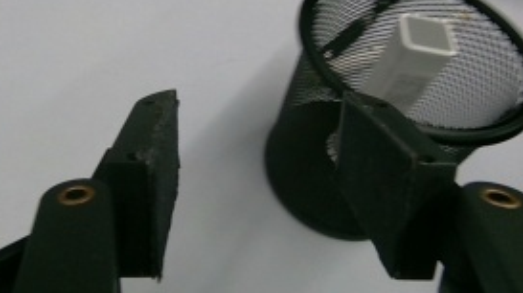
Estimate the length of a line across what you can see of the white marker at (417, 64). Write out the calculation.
Real size ≈ 2.2 cm
Edge pixels: (386, 45), (437, 76)
Size in pixels = √((437 - 386)² + (76 - 45)²) = 60 px
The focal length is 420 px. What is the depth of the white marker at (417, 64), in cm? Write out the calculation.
Distance = focal length · real size / size in pixels = 420 · 2.2 / 60 = 15.4 cm
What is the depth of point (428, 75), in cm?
16.0
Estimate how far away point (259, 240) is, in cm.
19.9
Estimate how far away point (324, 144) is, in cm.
16.6
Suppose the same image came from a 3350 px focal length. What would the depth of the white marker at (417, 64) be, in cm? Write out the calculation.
Distance = focal length · real size / size in pixels = 3350 · 2.2 / 60 = 122.8 cm
